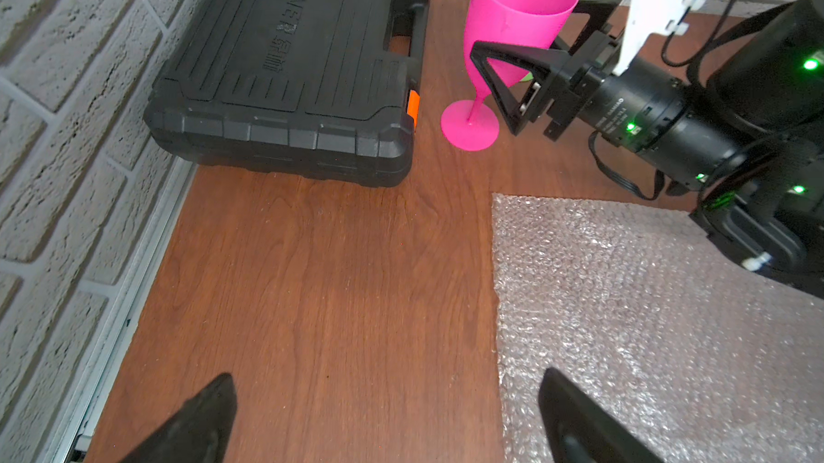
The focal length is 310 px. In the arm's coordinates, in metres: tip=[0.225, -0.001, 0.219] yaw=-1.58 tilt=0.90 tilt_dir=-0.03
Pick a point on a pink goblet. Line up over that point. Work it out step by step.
Pink goblet: pixel (514, 17)
Going straight down, the gripper lands at: (388, 362)
Offset right in the image ≈ 0.101 m
Offset up in the image ≈ 0.235 m
Image right, in the arm's axes = (cos(yaw), sin(yaw)) = (cos(-1.58), sin(-1.58)) = (-0.009, -1.000)
Image up, in the arm's axes = (-sin(yaw), cos(yaw)) = (1.000, -0.009)
Move = offset right × image right + offset up × image up = 0.101 × (-0.009, -1.000) + 0.235 × (1.000, -0.009) = (0.234, -0.103) m
New position = tip + move = (0.225, -0.001) + (0.234, -0.103) = (0.459, -0.104) m
Length of the move = √(0.234² + (-0.103)²) = 0.256 m
Lined up before the move (within 0.02 m)? 0.256 ≥ 0.02, so no
